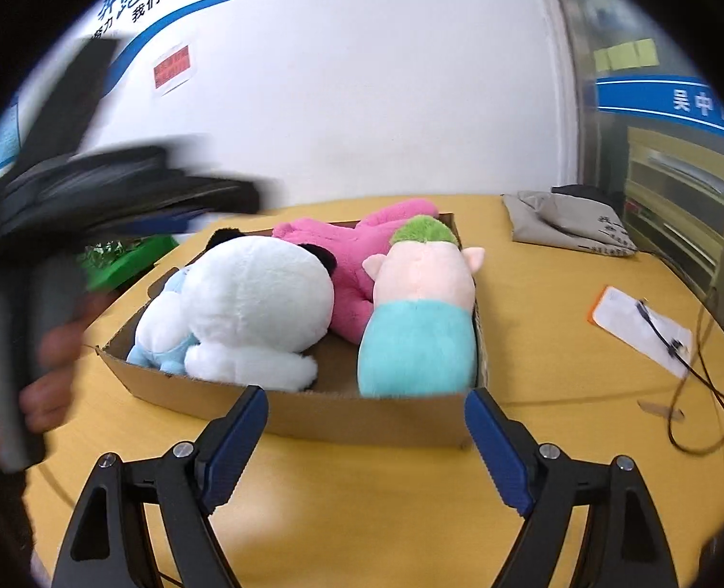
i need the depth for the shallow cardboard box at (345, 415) Approx. 0.203 meters
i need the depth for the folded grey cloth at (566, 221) Approx. 0.507 meters
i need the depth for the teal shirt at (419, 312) Approx. 0.212 meters
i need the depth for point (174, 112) Approx. 0.874 meters
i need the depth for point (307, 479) Approx. 0.211 meters
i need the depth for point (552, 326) Approx. 0.320 meters
